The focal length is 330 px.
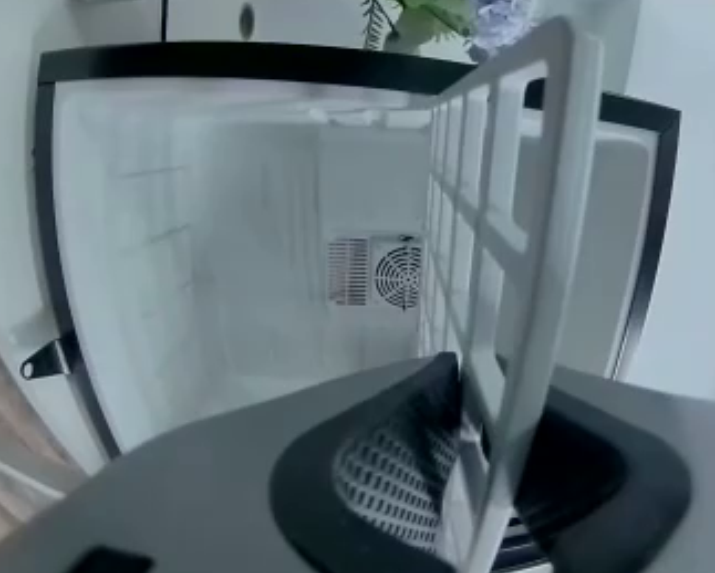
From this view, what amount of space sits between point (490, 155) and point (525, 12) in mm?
106

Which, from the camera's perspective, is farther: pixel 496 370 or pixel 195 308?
pixel 195 308

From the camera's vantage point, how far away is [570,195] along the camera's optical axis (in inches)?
1.95

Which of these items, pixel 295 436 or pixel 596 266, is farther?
pixel 596 266

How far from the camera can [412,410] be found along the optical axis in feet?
0.299

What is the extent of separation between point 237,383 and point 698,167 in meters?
0.983

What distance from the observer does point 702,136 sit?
0.414m

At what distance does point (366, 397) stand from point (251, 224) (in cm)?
34.1

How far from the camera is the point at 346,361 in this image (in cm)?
48.1

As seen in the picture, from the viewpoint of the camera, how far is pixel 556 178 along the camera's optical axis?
4.9 centimetres

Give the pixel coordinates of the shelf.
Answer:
(516,228)

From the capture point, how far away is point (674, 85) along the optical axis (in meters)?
0.365

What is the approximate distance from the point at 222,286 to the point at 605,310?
0.411 m

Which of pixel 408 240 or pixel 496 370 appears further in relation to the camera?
pixel 408 240

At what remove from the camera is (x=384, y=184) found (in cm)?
36.8

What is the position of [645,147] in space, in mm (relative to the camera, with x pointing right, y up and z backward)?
(187, 85, -152)

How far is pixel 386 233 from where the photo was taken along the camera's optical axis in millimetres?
394

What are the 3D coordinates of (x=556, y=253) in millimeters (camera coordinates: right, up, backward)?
(36, 5, -55)
